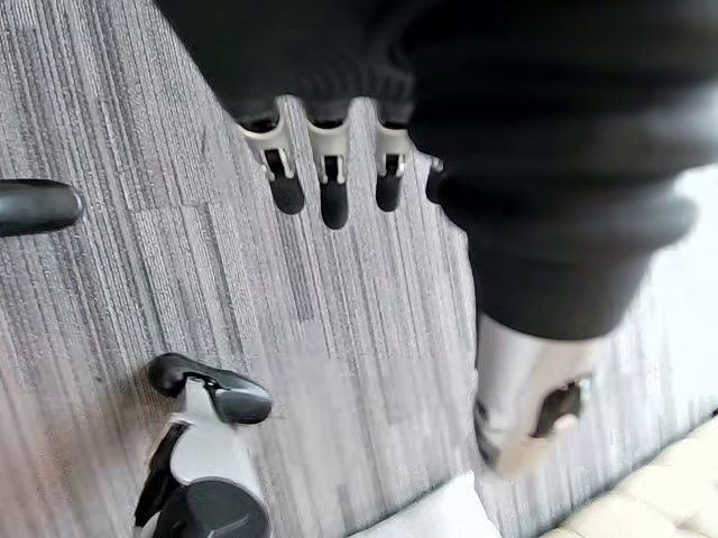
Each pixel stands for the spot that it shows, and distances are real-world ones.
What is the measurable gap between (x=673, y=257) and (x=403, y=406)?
3.975 ft

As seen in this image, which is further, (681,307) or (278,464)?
(681,307)

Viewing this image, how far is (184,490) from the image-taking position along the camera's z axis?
253 mm

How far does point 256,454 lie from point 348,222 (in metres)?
0.438

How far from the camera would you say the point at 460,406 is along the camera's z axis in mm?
778

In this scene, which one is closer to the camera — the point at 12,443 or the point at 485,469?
the point at 12,443

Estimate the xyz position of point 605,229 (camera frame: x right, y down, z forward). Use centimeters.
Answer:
(3.9, -0.8, 5.6)

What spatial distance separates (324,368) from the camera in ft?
2.073

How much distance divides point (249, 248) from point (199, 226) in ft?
0.266

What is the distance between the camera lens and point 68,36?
0.459 metres

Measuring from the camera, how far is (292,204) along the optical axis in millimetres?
160

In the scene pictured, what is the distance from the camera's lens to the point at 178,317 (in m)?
0.527

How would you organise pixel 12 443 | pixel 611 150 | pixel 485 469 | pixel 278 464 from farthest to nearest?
pixel 485 469 → pixel 278 464 → pixel 12 443 → pixel 611 150

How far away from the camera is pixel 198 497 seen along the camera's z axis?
251 millimetres

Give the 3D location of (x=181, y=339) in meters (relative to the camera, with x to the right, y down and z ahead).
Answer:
(-0.290, 0.093, 0.528)

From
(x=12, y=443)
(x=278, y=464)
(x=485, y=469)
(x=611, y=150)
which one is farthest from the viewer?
(x=485, y=469)

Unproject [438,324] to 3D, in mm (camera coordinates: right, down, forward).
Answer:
(153, 99, 744)

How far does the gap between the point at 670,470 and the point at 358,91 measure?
53.11 inches

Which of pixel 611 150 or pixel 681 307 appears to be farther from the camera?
pixel 681 307

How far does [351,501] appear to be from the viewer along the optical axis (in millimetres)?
660

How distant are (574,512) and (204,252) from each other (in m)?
1.156

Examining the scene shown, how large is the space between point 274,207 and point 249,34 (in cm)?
54.8

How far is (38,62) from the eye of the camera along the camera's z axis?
446 mm
